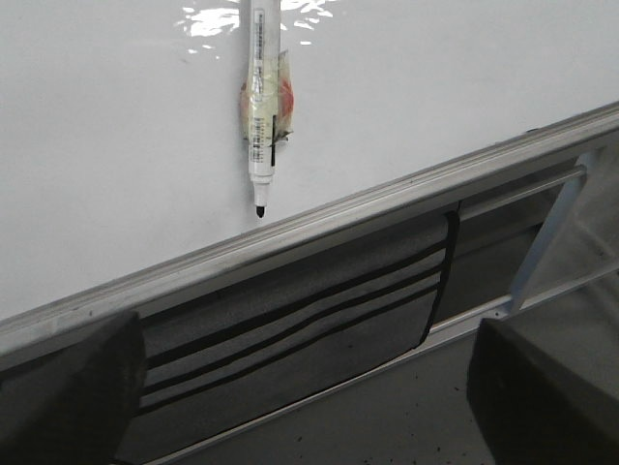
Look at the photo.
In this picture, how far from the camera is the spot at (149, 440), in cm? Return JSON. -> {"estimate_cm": 51.9}
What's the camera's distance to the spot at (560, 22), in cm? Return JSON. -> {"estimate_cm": 30.5}
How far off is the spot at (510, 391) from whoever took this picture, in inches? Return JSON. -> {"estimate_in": 3.8}
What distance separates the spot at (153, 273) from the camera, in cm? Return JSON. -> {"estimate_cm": 27.9}
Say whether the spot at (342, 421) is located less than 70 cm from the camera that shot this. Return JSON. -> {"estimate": false}
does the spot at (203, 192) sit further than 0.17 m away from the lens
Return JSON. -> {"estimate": true}
